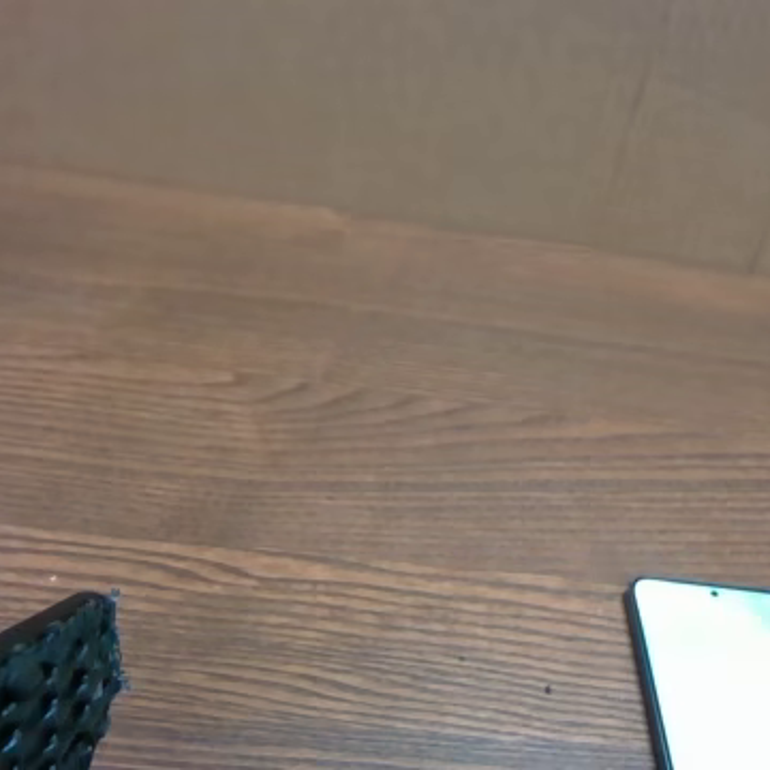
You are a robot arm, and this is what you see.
* **the phone forward separation from the fingertips along the gripper's pointing direction (cm):** 10.6
* **the phone vertical misalignment, end effector frame (cm):** down 14.6
* **sideways alignment to the phone (cm):** right 10.6
